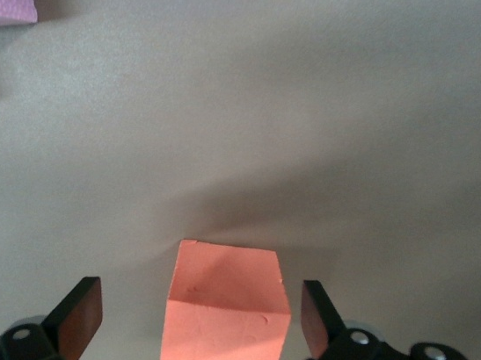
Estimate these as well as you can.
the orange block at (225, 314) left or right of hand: right
